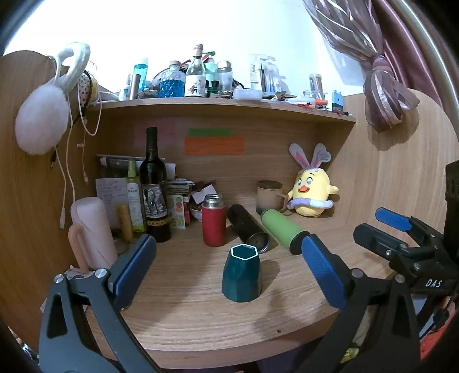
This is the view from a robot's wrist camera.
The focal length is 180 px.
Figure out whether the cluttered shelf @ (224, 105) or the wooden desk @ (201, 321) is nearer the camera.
wooden desk
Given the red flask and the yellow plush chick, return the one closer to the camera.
red flask
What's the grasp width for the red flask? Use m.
0.059
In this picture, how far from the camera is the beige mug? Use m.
0.582
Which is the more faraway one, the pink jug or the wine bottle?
wine bottle
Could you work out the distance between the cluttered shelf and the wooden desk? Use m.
0.422
